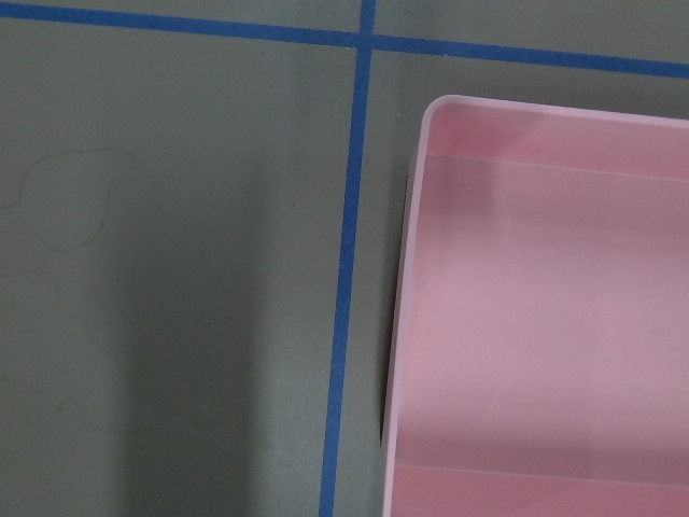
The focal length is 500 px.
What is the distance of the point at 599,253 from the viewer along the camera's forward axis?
34.7 cm

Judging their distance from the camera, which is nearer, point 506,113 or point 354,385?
point 506,113

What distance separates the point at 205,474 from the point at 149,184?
8.17 inches

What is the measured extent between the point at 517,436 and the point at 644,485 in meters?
0.099

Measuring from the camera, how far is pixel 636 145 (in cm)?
28.9

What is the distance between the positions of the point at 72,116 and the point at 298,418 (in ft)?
0.860

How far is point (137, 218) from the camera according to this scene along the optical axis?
1.136 feet

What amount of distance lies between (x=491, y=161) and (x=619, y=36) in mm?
127

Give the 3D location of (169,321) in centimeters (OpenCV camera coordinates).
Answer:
(-12.4, 4.5, 34.9)

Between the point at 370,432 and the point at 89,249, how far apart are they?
235mm

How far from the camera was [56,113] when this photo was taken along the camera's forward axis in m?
0.343

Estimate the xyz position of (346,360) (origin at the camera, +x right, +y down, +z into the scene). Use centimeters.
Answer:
(0.0, 7.3, 35.1)

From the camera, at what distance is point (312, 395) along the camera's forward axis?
35.2 cm

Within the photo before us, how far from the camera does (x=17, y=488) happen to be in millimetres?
351

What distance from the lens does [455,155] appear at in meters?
0.340

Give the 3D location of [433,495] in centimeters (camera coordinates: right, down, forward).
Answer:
(5.9, 16.1, 33.5)

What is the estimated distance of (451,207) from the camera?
34.4 cm

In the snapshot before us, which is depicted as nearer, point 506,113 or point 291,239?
point 506,113

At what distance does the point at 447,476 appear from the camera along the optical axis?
349mm

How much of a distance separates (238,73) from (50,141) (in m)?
0.138
